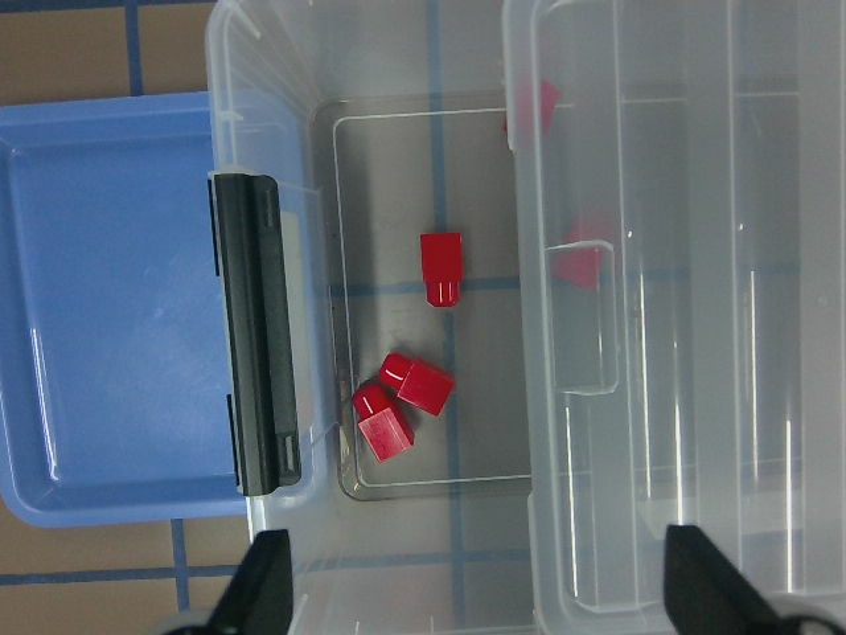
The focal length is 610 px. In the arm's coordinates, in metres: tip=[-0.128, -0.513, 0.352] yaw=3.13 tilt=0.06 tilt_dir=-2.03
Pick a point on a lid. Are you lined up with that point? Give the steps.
Lid: pixel (115, 371)
Going straight down, the gripper lands at: (435, 370)
Error right in the picture ≈ -0.263 m
Error up in the picture ≈ 0.001 m
Picture right, in the arm's axes = (cos(yaw), sin(yaw)) = (cos(3.13), sin(3.13)) = (-1.000, 0.012)
Picture up, in the arm's axes = (-sin(yaw), cos(yaw)) = (-0.012, -1.000)
Move = error right * picture right + error up * picture up = -0.263 * (-1.000, 0.012) + 0.001 * (-0.012, -1.000) = (0.263, -0.004) m
Goal = tip + move = (-0.128, -0.513) + (0.263, -0.004) = (0.135, -0.517) m
Length of the move = sqrt(0.263^2 + (-0.004)^2) = 0.263 m
Lined up (within 0.02 m)? 0.263 >= 0.02, so no
